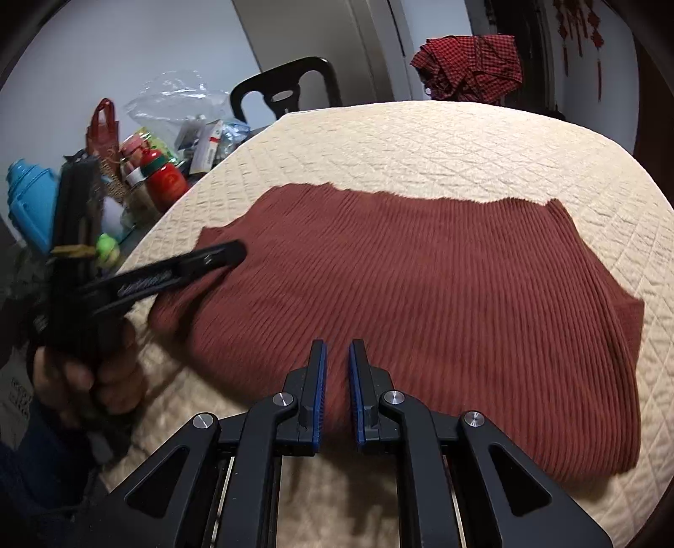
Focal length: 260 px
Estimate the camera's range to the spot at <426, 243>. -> 17.3 cm
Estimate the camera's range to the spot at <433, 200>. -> 20.8 cm
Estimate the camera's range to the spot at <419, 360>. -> 11.7 cm
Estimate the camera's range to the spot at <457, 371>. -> 10.8 cm
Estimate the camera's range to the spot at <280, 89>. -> 72.6 cm
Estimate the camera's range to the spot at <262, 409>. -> 7.2 cm
